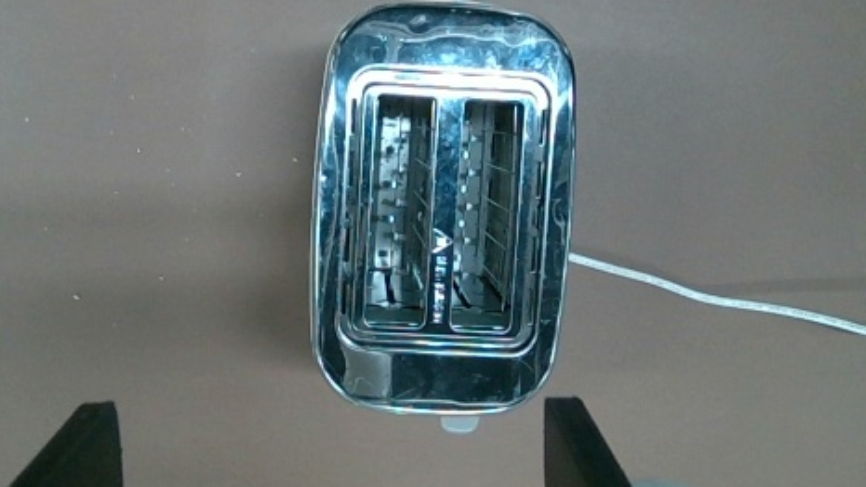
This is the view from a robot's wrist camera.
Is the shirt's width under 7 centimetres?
This photo doesn't show any shirt.
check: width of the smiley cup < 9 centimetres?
This photo doesn't show any smiley cup.
depth of the toaster
43.3 centimetres from the camera.
